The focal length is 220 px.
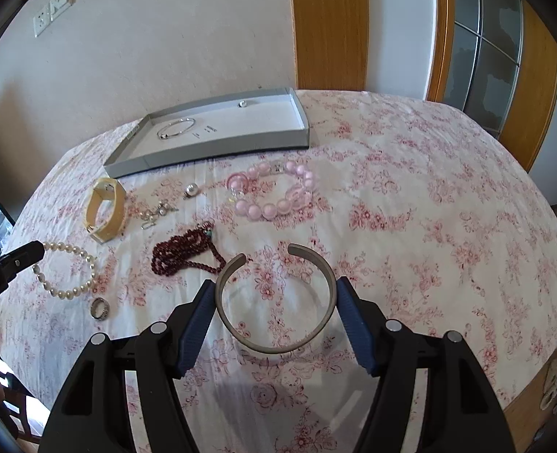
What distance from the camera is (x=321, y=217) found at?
7.62 inches

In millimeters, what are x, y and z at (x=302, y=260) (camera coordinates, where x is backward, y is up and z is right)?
(-169, -26, 19)

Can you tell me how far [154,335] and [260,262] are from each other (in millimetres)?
109

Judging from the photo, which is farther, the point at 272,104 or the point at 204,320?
the point at 272,104

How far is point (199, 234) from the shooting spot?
0.187 meters

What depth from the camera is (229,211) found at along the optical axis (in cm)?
20.6

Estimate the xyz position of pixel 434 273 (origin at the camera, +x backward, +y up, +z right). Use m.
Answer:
(-0.149, -0.039, 0.128)

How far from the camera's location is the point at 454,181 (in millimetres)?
218

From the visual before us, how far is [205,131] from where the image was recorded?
320 mm

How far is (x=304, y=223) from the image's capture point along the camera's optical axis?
0.191m

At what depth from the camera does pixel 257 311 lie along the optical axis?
0.478 ft

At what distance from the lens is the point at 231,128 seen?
1.038 feet

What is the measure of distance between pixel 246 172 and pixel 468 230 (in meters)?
0.244

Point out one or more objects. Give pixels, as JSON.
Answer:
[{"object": "silver ring", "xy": [100, 309]}, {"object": "grey metal cuff bangle", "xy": [277, 298]}, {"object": "pink bead bracelet", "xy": [273, 191]}, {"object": "dark red bead string", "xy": [184, 253]}]

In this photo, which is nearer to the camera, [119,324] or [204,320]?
[204,320]

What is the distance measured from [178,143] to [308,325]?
0.309 metres

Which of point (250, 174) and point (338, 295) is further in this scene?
point (250, 174)

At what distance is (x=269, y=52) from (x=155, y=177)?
359 mm
